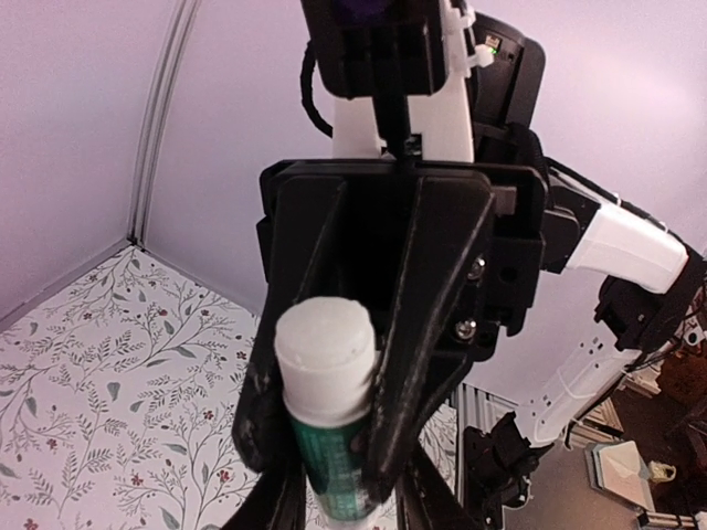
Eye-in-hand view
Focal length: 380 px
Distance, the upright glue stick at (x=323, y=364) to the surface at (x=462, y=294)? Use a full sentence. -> The distance of the upright glue stick at (x=323, y=364) from the surface at (x=462, y=294) is about 6.0 cm.
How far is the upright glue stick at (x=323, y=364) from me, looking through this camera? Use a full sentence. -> Looking through the camera, the upright glue stick at (x=323, y=364) is about 5.8 cm away.
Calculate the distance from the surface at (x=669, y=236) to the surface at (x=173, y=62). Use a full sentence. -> The direct distance between the surface at (x=669, y=236) and the surface at (x=173, y=62) works out to 73.6 cm.
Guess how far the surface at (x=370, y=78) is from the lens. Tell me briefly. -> The scene depth at the surface at (x=370, y=78) is 9.3 cm.
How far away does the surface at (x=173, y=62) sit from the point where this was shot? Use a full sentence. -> In camera coordinates, the surface at (x=173, y=62) has a depth of 54.0 cm.
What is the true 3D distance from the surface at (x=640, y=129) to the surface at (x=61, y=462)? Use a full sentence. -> The 3D distance between the surface at (x=640, y=129) and the surface at (x=61, y=462) comes to 91.1 cm.
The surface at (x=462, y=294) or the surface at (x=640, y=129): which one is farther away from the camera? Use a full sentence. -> From the camera's viewpoint, the farther of the surface at (x=462, y=294) and the surface at (x=640, y=129) is the surface at (x=640, y=129).
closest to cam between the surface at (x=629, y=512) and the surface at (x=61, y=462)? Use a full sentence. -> Looking at the surface at (x=629, y=512) and the surface at (x=61, y=462), the camera sits closer to the surface at (x=61, y=462).
